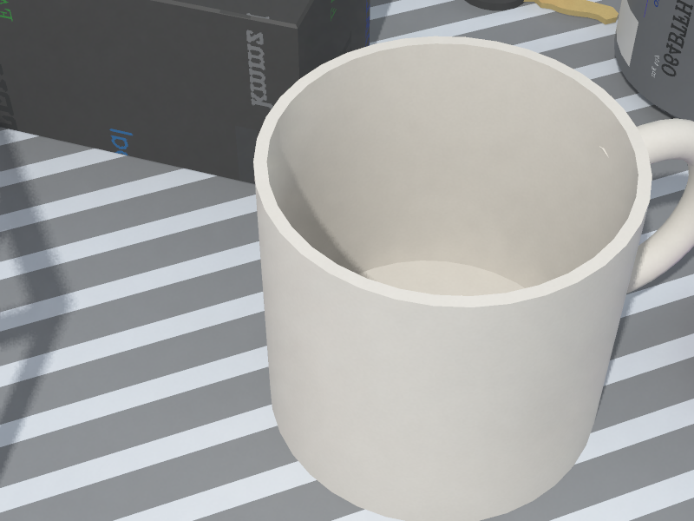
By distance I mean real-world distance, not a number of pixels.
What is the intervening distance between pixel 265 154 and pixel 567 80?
0.252ft

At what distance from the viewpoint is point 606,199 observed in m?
0.304

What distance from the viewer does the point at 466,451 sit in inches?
11.29

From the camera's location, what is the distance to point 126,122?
1.281 ft

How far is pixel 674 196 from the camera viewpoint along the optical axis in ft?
1.278

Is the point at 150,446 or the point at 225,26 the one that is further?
the point at 225,26

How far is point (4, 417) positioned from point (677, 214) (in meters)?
0.188

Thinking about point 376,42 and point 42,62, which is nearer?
point 42,62

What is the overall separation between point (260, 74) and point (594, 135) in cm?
10.5

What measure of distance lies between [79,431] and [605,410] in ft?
0.462

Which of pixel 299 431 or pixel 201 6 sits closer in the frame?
pixel 299 431

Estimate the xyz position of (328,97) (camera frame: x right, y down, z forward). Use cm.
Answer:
(-0.5, -4.0, 30.6)

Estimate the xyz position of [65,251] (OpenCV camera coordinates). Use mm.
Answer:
(-85, -3, 373)

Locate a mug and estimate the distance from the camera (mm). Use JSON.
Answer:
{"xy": [457, 217], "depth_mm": 351}

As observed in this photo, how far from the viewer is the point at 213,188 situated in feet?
1.286

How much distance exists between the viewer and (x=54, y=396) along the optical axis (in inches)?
13.26

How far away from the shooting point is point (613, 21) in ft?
1.475

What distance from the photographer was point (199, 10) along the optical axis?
1.143ft
